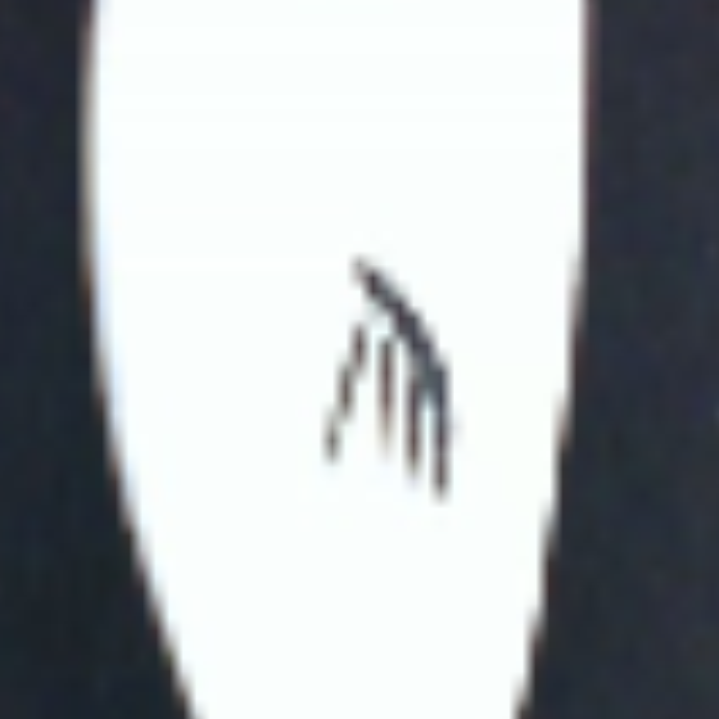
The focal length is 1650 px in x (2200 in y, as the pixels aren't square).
depth from camera for point 603,291
A: 0.11 meters
B: 0.22 meters

A

From the camera's point of view, is point 644,373 more than 0.2 meters away?
A: Yes
B: No

B

What depth does the camera see point 698,237 at?
A: 0.43 meters
B: 0.11 meters
C: 0.27 meters
D: 0.17 meters

B

Checking: how far is point 33,74 from my camera right now?
A: 0.07 meters
B: 0.10 meters

B

Between point 33,101 and point 698,223, how far is it? No need to be exact.

0.04 meters

